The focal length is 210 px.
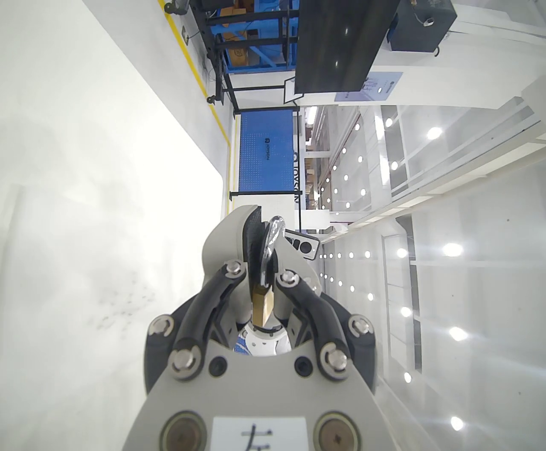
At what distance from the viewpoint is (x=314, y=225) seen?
6.14 m

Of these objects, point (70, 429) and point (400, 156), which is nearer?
point (70, 429)

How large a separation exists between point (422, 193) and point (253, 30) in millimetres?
4871

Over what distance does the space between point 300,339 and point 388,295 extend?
7.14 metres

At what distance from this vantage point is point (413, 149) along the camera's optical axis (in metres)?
5.24

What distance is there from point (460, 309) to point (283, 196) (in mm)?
4734

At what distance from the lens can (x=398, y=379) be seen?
17.873 ft

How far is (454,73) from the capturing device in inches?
100.29

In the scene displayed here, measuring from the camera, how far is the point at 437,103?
3152 millimetres

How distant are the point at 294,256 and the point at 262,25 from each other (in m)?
3.08

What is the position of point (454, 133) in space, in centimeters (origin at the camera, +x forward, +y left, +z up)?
(437.3, -431.8, 210.3)

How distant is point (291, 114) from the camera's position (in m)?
3.48

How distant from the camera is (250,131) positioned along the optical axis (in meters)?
3.54

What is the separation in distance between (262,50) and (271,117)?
111.7cm

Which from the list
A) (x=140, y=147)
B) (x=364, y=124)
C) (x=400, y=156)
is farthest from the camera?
(x=364, y=124)

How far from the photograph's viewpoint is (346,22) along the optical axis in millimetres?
1673

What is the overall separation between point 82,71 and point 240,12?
3128mm

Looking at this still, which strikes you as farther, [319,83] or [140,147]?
[319,83]

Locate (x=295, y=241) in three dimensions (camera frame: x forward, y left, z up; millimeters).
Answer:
(316, -47, -24)

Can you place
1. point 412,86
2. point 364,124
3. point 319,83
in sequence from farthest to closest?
point 364,124 → point 412,86 → point 319,83

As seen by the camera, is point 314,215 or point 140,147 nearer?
point 140,147

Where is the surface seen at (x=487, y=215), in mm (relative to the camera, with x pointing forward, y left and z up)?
(3972, -4673, 230)

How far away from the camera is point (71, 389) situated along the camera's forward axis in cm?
19.1
